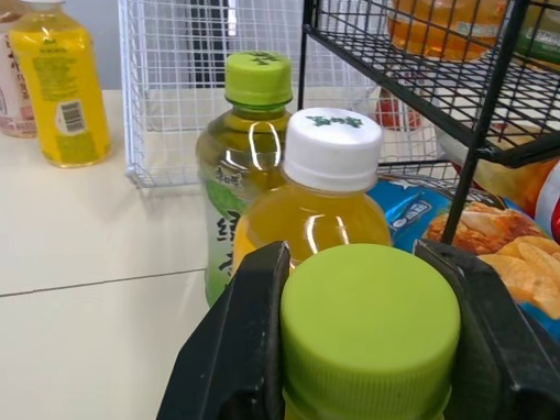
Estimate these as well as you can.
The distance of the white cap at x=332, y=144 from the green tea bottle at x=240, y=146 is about 9.3 centimeters.
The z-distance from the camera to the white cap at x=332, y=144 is 11.6 centimeters.
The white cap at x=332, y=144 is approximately 2.7 centimeters in width.
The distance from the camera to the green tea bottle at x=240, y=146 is 19.9 centimeters.
